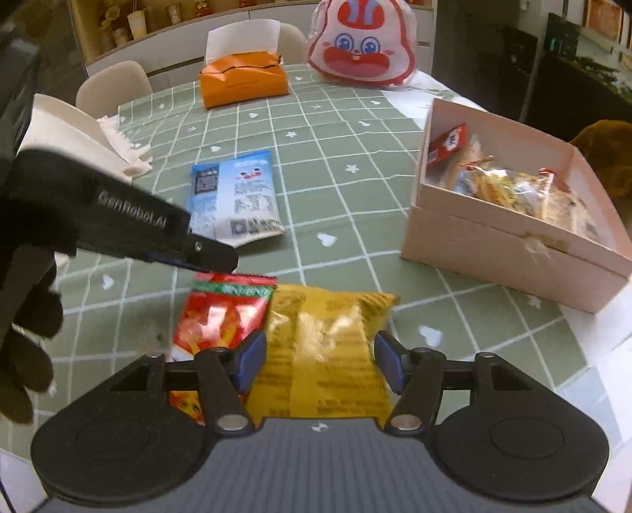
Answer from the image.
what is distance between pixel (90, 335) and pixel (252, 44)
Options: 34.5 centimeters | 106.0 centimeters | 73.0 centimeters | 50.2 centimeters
50.2 centimeters
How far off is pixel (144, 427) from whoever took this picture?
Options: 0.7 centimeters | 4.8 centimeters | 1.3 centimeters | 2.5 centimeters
4.8 centimeters
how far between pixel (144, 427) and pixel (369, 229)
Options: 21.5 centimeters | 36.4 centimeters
21.5 centimeters
